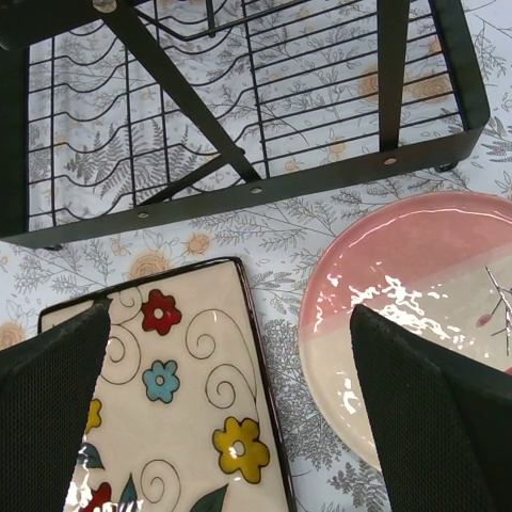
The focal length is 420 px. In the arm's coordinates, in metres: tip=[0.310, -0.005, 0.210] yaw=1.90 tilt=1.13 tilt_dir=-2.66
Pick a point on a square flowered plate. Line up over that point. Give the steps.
Square flowered plate: pixel (182, 437)
Going straight down, the gripper lands at: (306, 338)
Offset right in the picture ~ -0.104 m
Offset up in the picture ~ -0.079 m
Picture right, in the arm's axes = (cos(yaw), sin(yaw)) = (cos(1.90), sin(1.90)) = (-0.323, 0.946)
Picture up, in the arm's axes = (-sin(yaw), cos(yaw)) = (-0.946, -0.323)
Move = offset right * picture right + offset up * picture up = -0.104 * (-0.323, 0.946) + (-0.079) * (-0.946, -0.323) = (0.108, -0.073) m
Goal = tip + move = (0.310, -0.005) + (0.108, -0.073) = (0.418, -0.078) m
Distance to move = sqrt(0.108**2 + (-0.073)**2) = 0.130 m
Lined up to begin with (within 0.02 m)? 0.130 >= 0.02, so no
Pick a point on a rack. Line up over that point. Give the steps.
Rack: pixel (221, 74)
Going straight down, the gripper lands at: (306, 338)
Offset right in the picture ~ -0.071 m
Offset up in the picture ~ 0.252 m
Picture right, in the arm's axes = (cos(yaw), sin(yaw)) = (cos(1.90), sin(1.90)) = (-0.323, 0.946)
Picture up, in the arm's axes = (-sin(yaw), cos(yaw)) = (-0.946, -0.323)
Move = offset right * picture right + offset up * picture up = -0.071 * (-0.323, 0.946) + 0.252 * (-0.946, -0.323) = (-0.215, -0.149) m
Goal = tip + move = (0.310, -0.005) + (-0.215, -0.149) = (0.095, -0.154) m
Distance to move = sqrt((-0.215)**2 + (-0.149)**2) = 0.262 m
Lined up to begin with (within 0.02 m)? 0.262 >= 0.02, so no
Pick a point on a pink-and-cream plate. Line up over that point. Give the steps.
Pink-and-cream plate: pixel (469, 269)
Going straight down, the gripper lands at: (306, 338)
Offset right in the picture ~ 0.119 m
Offset up in the picture ~ 0.046 m
Picture right, in the arm's axes = (cos(yaw), sin(yaw)) = (cos(1.90), sin(1.90)) = (-0.323, 0.946)
Picture up, in the arm's axes = (-sin(yaw), cos(yaw)) = (-0.946, -0.323)
Move = offset right * picture right + offset up * picture up = 0.119 * (-0.323, 0.946) + 0.046 * (-0.946, -0.323) = (-0.082, 0.098) m
Goal = tip + move = (0.310, -0.005) + (-0.082, 0.098) = (0.228, 0.093) m
Distance to move = sqrt((-0.082)**2 + 0.098**2) = 0.128 m
Lined up to begin with (within 0.02 m)? 0.128 >= 0.02, so no
